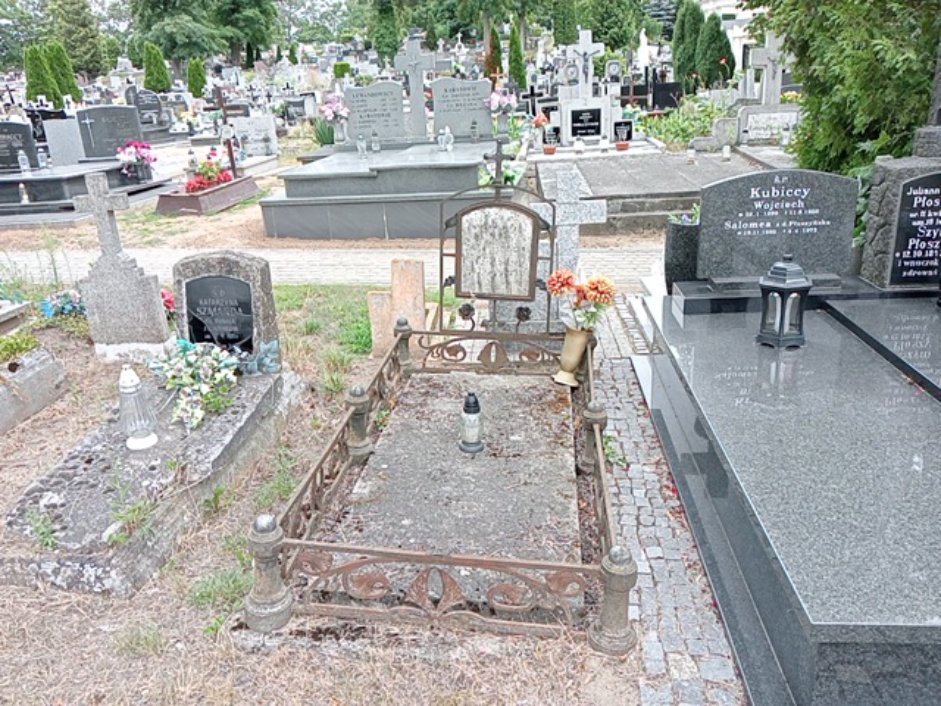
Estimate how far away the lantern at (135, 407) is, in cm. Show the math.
Edges: (123, 365), (145, 450)
True span ≈ 34.8 cm
Span in pixels = √((145 − 123)² + (450 − 365)²) = 88 px
Focal length ≈ 760 px
Depth = focal length × true span ÷ span in pixels = 760 × 34.8 ÷ 88 = 300.5 cm
